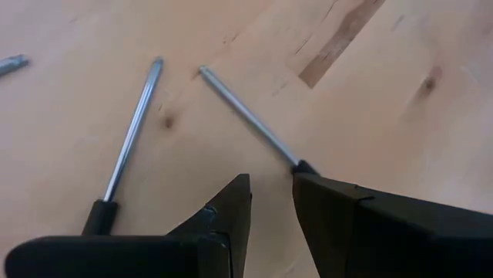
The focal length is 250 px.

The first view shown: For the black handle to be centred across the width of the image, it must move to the right.
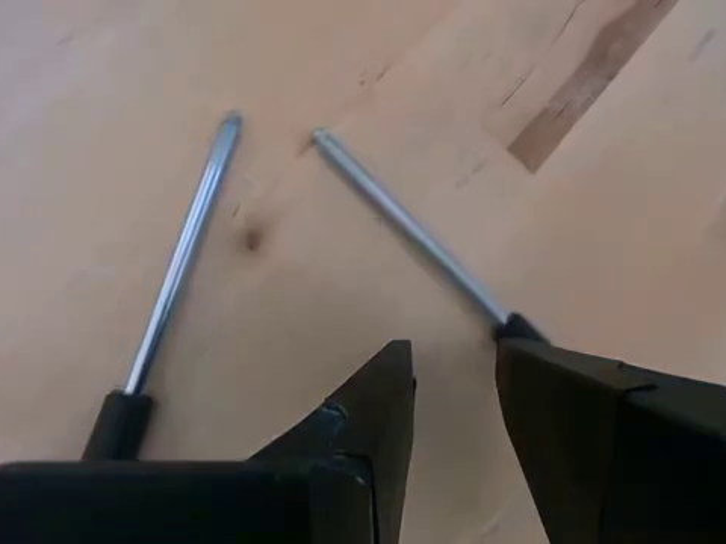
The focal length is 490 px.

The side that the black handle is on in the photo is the left.
